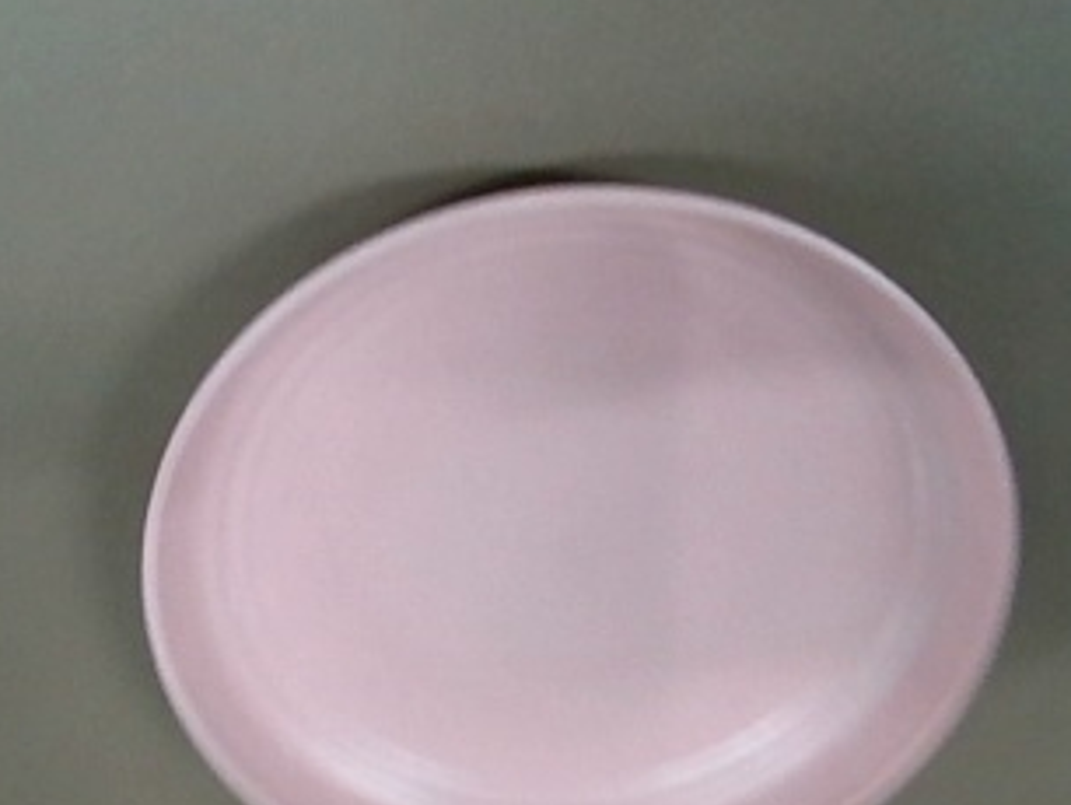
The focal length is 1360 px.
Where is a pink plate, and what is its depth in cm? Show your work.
Pixel: (582, 544)
Endpoints: (141, 551), (1016, 551)
Apparent span = 1016 − 141 = 875 px
True span ≈ 19.9 cm
Distance from the camera = focal length × true span ÷ apparent span = 1360 × 19.9 ÷ 875 = 30.9 cm
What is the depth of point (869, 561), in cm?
32.7
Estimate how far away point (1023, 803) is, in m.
0.376
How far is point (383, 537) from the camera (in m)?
0.320
